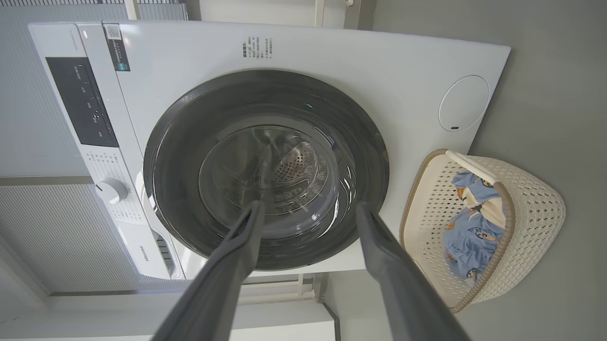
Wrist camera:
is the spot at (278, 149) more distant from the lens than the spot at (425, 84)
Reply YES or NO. YES.
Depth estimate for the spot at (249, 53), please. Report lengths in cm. 36.6
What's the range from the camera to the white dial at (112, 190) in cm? 45.7
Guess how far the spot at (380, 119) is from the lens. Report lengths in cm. 44.8
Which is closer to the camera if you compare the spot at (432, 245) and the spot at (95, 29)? spot at (95, 29)
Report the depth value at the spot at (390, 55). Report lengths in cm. 39.1
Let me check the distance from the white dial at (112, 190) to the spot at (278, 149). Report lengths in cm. 33.8
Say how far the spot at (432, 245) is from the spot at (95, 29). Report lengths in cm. 75.7
